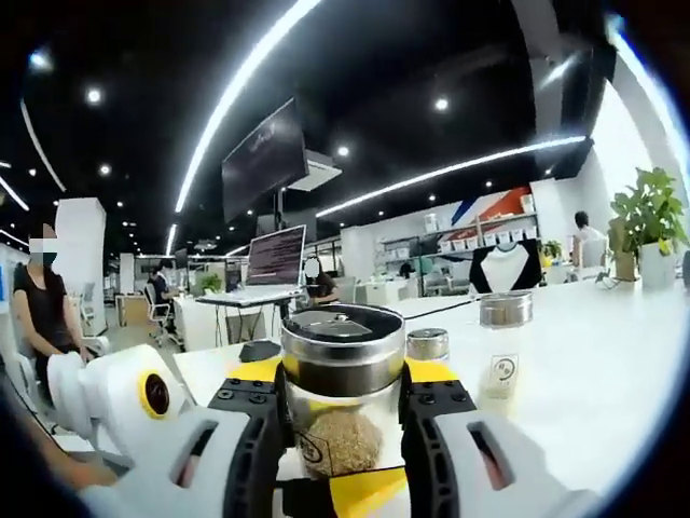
Between the surface at [210, 153] and the lid at pixel [342, 348], the one that comes first in depth is the lid at pixel [342, 348].
In this image, the depth of the surface at [334, 319] is roughly 0.3ft.
Of the surface at [289, 116] and the surface at [386, 205], nearest the camera position is the surface at [289, 116].
The photo places the surface at [519, 209] at a depth of 12.2ft.
